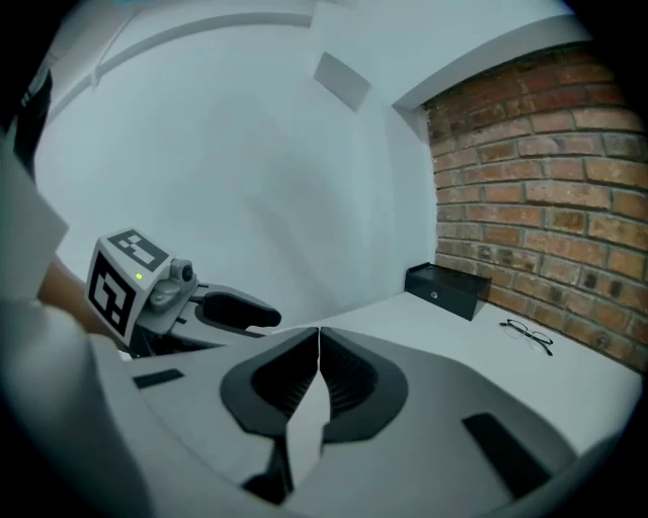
Question: Tell me how far into the scene the point at (x=211, y=198) sits, measured from the camera. I need it in millimetres. Number only.
Answer: 406

Question: Tell me how far into the scene the point at (x=226, y=247) sits, measured from the camera. I need it in millimetres. Number only.
Answer: 447

Question: Tell me how far into the scene the point at (x=376, y=211) sits, measured from the camera. I need it in millimetres. Number only.
Answer: 515

Question: Tell me how far into the scene the point at (x=345, y=213) sits, measured from the camera. I need it in millimetres. Number only.
Answer: 547

Question: Tell me how far into the scene the point at (x=322, y=203) sits, measured from the camera. I need it in millimetres. Number only.
Answer: 516

Question: Tell me how far into the scene the point at (x=405, y=269) sits, measured from the camera. I need it in millimetres. Number only.
Answer: 497

